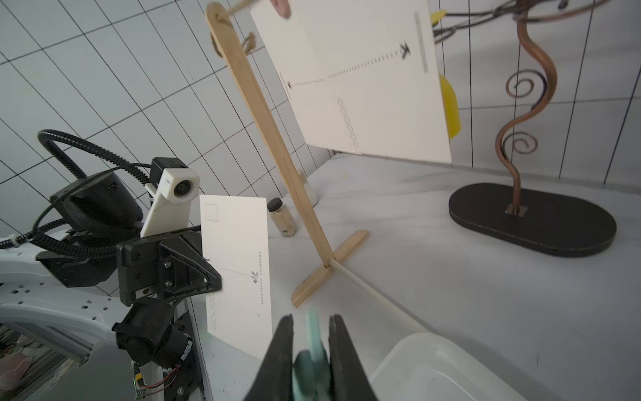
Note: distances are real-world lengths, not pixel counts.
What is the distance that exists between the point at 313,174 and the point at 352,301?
54.7cm

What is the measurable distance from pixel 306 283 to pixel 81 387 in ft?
1.96

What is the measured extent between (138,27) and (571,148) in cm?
97.8

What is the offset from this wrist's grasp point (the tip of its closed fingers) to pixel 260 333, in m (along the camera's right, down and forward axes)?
(-0.048, 0.062, 0.109)

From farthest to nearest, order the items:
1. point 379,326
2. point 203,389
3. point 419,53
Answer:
1. point 203,389
2. point 379,326
3. point 419,53

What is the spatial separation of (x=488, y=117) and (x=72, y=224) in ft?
2.44

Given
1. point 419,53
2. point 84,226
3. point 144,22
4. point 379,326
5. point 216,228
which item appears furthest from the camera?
point 144,22

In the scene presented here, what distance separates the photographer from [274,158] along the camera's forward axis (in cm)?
36.2

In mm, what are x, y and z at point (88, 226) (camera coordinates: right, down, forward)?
(-274, 30, 275)

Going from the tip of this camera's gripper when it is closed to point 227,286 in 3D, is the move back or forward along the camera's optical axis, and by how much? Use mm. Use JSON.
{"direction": "forward", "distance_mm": 126}

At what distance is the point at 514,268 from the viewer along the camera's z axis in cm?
35.1

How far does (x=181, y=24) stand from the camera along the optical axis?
60.3cm

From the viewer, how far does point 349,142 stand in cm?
23.5

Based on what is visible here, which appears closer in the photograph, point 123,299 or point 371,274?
point 123,299

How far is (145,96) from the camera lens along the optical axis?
591 millimetres

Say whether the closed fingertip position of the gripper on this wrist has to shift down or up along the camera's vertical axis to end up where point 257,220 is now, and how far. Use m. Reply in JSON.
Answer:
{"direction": "up", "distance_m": 0.035}

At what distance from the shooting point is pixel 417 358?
29.2 cm

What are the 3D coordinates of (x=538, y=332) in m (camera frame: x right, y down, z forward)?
(0.290, 0.158, 0.286)

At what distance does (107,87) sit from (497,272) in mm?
896

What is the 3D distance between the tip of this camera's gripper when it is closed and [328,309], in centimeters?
36.7

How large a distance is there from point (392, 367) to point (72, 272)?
1.468 feet

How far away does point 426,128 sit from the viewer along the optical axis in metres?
0.16

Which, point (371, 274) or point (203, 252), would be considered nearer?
point (203, 252)

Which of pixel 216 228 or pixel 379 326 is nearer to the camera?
pixel 216 228

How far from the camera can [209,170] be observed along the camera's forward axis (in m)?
0.72

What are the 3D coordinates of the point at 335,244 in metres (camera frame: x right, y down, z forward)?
(0.059, 0.102, 0.552)

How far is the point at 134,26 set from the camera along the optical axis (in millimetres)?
551
